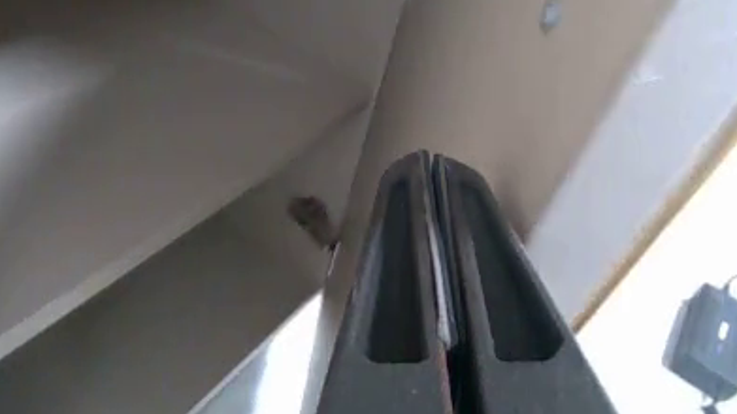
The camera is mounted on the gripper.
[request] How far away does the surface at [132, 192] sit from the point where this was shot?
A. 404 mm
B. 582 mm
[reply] A
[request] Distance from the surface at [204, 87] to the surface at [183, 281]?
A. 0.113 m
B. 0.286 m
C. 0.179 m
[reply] B
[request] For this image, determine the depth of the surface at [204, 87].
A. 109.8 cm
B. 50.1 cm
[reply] B
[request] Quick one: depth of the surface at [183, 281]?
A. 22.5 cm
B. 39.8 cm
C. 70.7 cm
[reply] C
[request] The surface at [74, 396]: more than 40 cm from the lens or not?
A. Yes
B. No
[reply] A
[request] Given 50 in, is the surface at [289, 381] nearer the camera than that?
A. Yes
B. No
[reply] A
